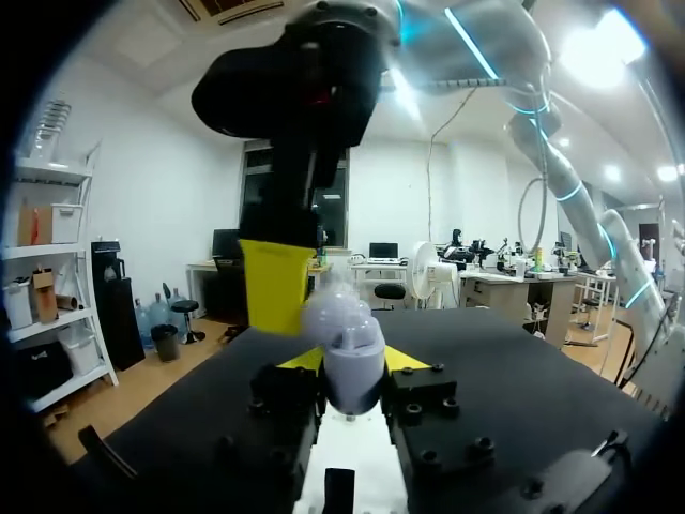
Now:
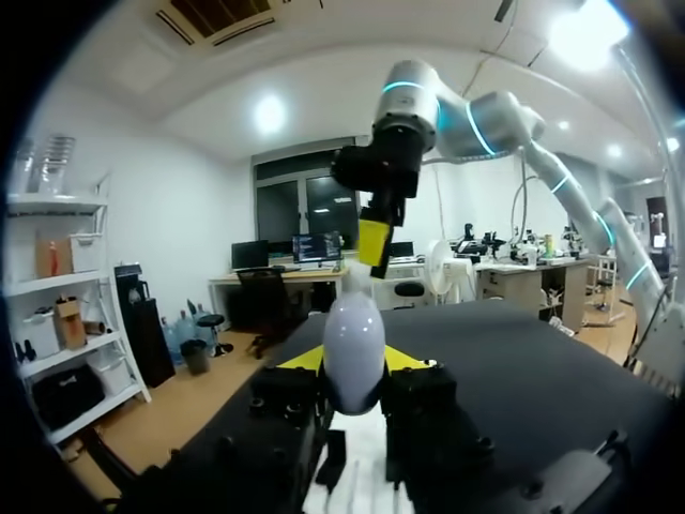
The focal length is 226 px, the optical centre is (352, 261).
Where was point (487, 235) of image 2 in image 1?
[475, 242]
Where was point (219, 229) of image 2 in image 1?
[203, 214]
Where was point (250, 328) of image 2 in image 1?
[225, 317]
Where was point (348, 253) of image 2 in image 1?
[330, 249]
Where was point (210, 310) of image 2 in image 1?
[186, 295]
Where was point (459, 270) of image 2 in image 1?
[444, 275]
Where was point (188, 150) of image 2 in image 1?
[181, 130]
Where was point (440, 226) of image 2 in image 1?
[427, 229]
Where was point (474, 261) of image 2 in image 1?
[460, 268]
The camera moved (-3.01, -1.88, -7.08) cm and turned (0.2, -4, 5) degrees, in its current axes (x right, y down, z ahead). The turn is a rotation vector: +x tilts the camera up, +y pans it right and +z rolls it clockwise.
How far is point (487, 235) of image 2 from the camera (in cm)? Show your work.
Match in image 1: (475, 242)
Lens distortion: too large to triangulate
Depth by eye ≈ 173.6 cm
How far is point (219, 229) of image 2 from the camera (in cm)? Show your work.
Match in image 1: (203, 214)
Lens distortion: too large to triangulate
Depth by eye ≈ 270.4 cm
